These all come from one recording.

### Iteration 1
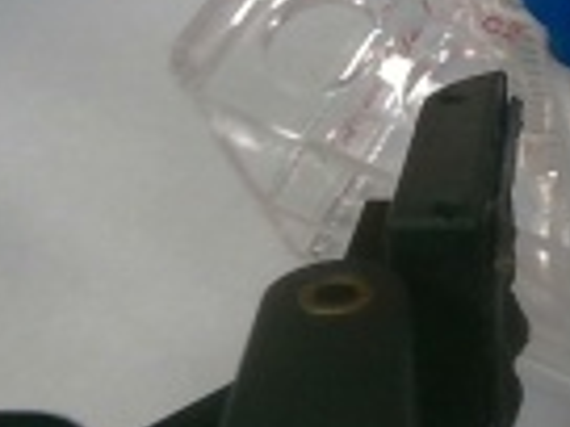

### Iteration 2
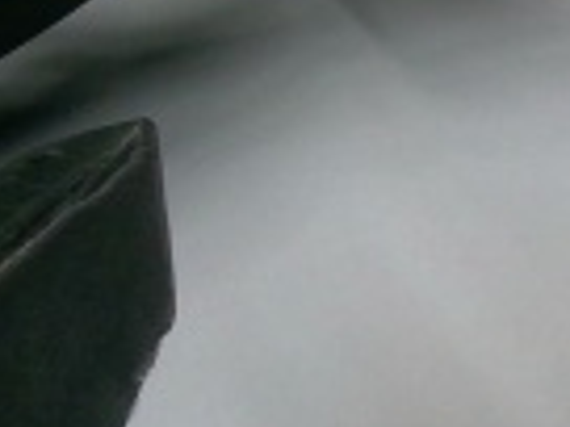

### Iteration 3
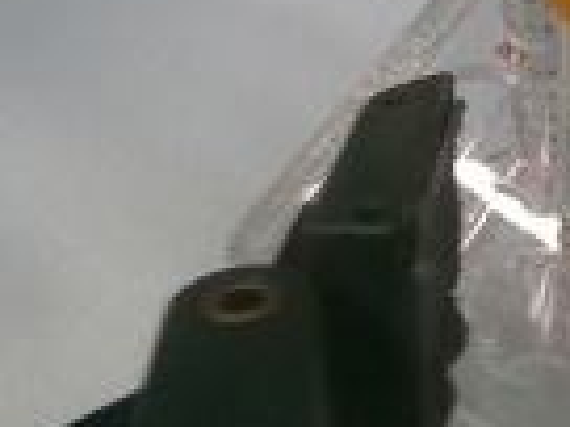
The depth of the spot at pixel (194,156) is 23.2 centimeters.
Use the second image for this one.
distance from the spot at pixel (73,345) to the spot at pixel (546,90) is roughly 27.8 centimeters
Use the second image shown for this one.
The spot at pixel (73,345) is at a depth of 7.8 centimeters.
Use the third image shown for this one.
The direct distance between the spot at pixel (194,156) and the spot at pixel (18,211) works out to 4.2 centimeters.
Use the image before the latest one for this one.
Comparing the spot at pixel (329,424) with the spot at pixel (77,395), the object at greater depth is the spot at pixel (329,424).
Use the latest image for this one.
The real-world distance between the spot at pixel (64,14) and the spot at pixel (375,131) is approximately 19.4 centimeters.
